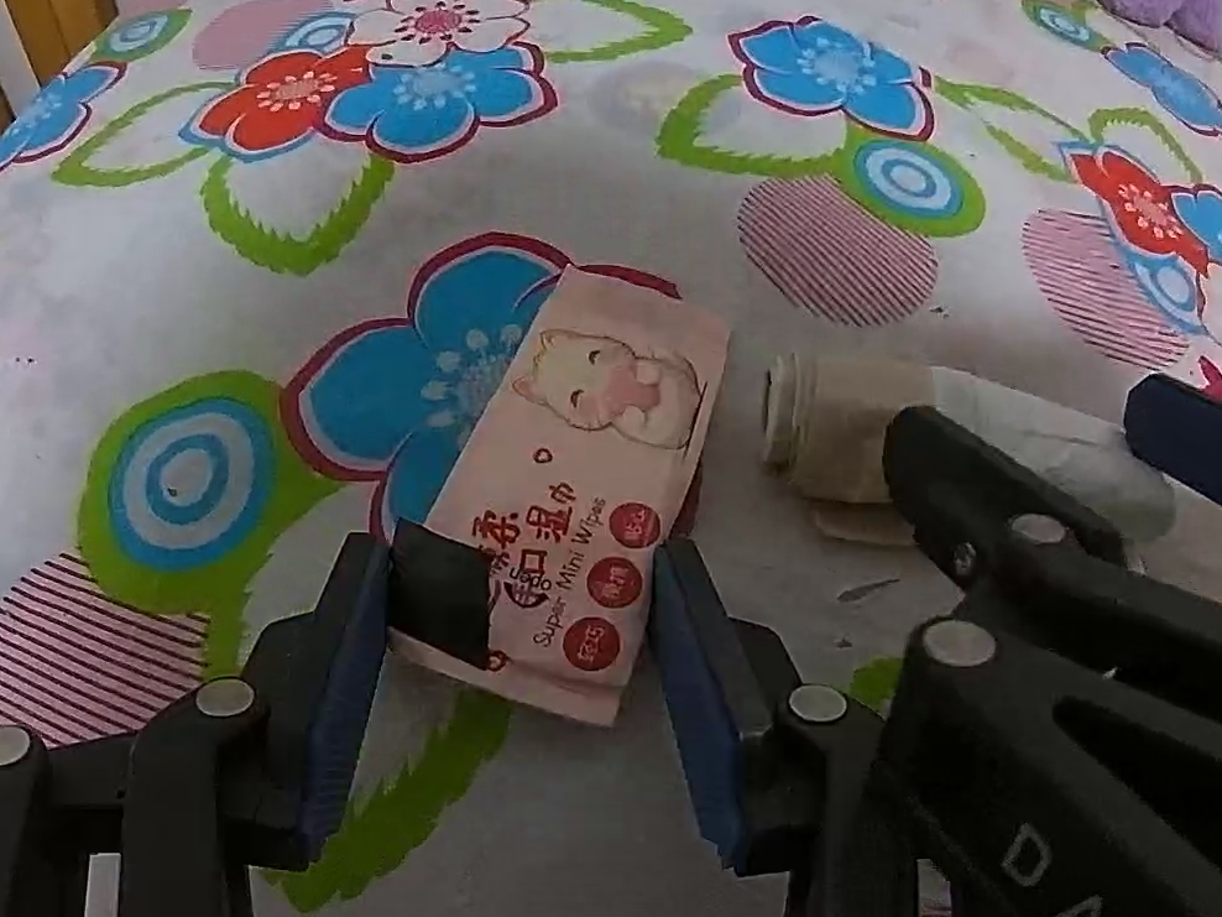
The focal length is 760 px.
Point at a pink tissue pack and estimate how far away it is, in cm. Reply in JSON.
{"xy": [578, 464], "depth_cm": 12.9}
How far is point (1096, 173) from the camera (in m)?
0.202
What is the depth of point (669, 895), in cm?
9.3
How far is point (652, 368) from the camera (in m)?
0.145
